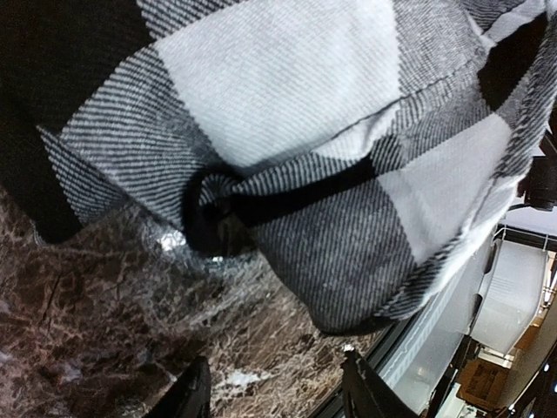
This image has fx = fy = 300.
I need to know: is the spot at pixel [463, 300] over 22 centimeters from the camera? Reply YES or NO. Answer: YES
How far off is the spot at pixel [509, 230] from whoever took this picture (cm)? Answer: about 61.9 centimeters
Is the spot at pixel [163, 352] at less than 7 centimeters from the camera? Reply YES or NO. Answer: NO
Need depth of the spot at pixel [255, 226] from the camera. In cm, please. Answer: about 7.3 centimeters
What is the distance between the camera and the spot at pixel [338, 364] (cm)? Answer: about 17.4 centimeters
Under 20 centimeters from the camera, the spot at pixel [208, 292]? Reply YES or NO. Answer: YES
What is the distance between the spot at pixel [338, 364] and the spot at pixel [509, 230], measured point to point (cm)? Answer: about 74.3 centimeters
Taking depth into account, what's the distance between the spot at pixel [208, 292] and the spot at pixel [318, 388] (cm)? Answer: about 12.0 centimeters
